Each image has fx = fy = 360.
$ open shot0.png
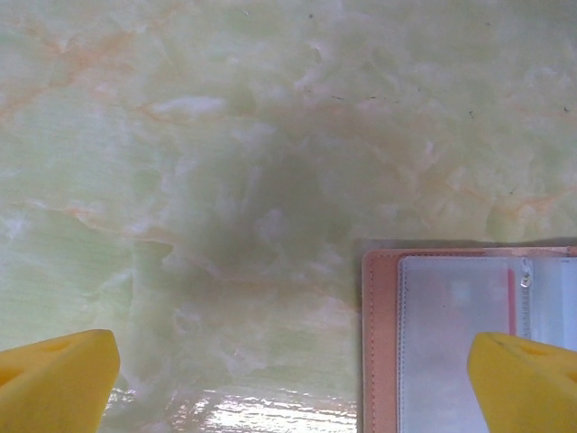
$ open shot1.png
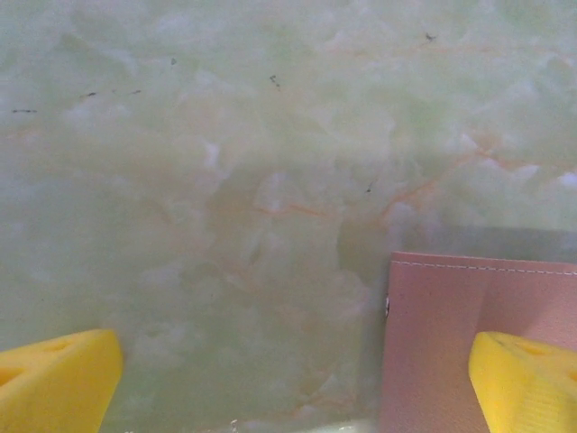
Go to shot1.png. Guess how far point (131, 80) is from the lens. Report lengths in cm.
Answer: about 9.7 cm
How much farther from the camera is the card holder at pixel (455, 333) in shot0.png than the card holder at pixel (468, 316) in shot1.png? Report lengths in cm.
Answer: 6.0 cm
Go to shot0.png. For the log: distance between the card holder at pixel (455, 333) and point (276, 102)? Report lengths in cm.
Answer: about 13.0 cm
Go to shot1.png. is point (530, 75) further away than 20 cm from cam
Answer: no
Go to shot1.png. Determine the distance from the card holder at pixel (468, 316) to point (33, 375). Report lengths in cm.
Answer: about 10.2 cm
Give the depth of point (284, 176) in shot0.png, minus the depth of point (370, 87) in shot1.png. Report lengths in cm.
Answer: 4.8 cm
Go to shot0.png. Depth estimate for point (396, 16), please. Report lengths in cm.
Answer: about 16.9 cm
